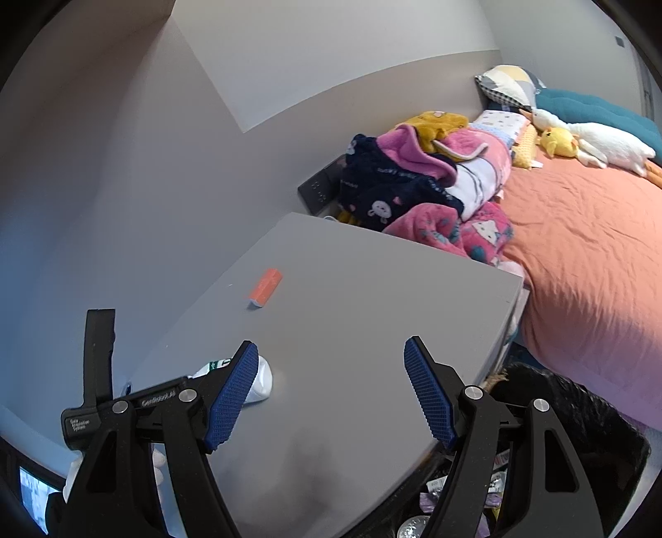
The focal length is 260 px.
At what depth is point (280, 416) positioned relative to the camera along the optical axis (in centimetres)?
25.0

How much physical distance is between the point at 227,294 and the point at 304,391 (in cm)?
27.4

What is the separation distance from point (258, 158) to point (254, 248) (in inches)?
7.79

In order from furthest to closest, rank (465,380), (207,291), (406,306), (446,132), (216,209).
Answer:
(446,132) > (207,291) > (216,209) > (406,306) > (465,380)

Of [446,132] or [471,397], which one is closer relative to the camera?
[471,397]

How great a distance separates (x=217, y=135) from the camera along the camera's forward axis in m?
0.406

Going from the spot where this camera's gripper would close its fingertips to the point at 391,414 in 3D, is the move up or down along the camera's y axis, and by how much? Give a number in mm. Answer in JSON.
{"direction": "down", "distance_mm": 90}

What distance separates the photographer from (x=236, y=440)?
243 mm

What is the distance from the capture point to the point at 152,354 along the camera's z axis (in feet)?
1.440

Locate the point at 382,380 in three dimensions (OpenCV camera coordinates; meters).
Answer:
(0.051, 0.101, 0.236)

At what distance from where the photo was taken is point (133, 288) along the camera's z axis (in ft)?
1.289

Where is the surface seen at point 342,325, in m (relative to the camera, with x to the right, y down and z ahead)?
(0.013, 0.056, 0.303)

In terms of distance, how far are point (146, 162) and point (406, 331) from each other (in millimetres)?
503

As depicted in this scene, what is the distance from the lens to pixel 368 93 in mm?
586

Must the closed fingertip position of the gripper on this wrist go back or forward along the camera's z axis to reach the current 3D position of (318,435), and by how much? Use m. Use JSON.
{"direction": "forward", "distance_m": 0.091}

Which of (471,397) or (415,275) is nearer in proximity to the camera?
(471,397)

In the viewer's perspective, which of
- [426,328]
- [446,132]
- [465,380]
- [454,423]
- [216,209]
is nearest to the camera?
[454,423]

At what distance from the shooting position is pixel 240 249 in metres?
0.530

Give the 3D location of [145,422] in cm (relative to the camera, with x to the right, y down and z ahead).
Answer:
(-6.6, 5.1, 6.1)

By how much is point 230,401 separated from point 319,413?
0.597 ft

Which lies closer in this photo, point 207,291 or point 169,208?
point 169,208

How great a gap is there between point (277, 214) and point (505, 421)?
0.565m

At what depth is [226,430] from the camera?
7.3 cm

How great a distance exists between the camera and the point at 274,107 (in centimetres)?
45.4

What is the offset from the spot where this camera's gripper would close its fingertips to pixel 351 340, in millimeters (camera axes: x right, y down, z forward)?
(21, 34, 154)

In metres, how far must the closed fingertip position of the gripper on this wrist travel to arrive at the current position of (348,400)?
0.138
